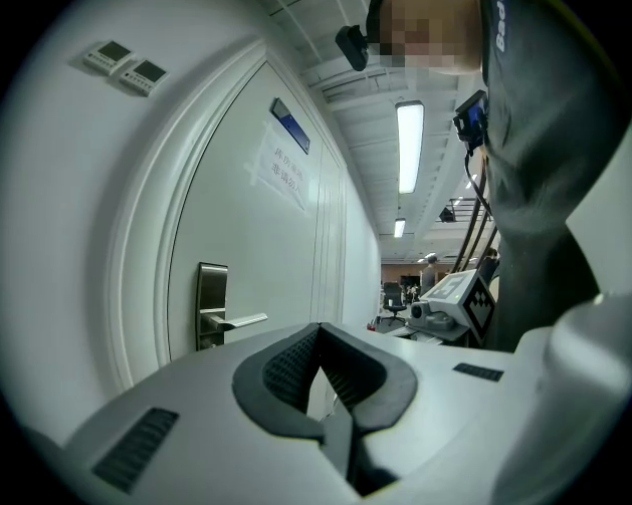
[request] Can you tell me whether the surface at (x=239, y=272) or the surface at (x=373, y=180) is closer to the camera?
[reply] surface at (x=239, y=272)
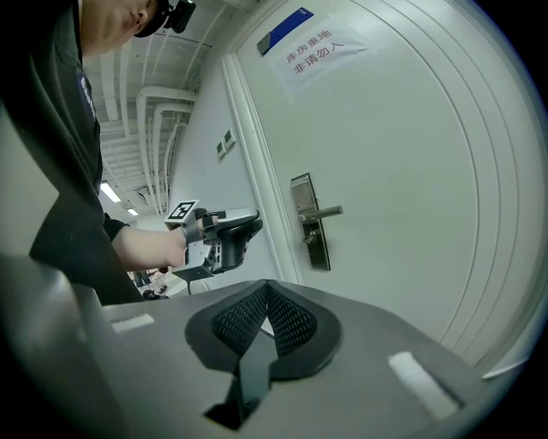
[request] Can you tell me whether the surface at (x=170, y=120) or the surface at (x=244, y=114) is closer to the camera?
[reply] surface at (x=244, y=114)
